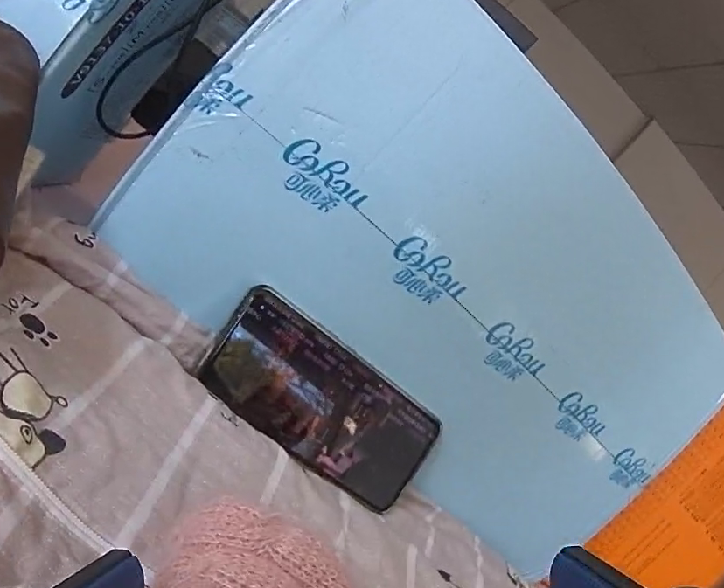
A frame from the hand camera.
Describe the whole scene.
A phone with its screen on leans on its side against a light blue box printed with a repeated blue logo. They rest on pale pinkish fabric with white stripes and cartoon drawings, with something fuzzy and pink in front. Another blue box is at the upper left, and something bright orange is at the lower right.
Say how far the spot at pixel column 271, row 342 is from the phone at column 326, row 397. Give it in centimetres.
5.1
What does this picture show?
It shows a lit phone propped against a light blue box on patterned fabric, with the tips of a gripper at the bottom edge.
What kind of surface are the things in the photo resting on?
Soft fabric, like bedding
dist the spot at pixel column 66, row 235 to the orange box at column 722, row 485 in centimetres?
62.9
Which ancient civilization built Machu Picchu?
The Inca civilization built Machu Picchu.
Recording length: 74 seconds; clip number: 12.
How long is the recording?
74 seconds
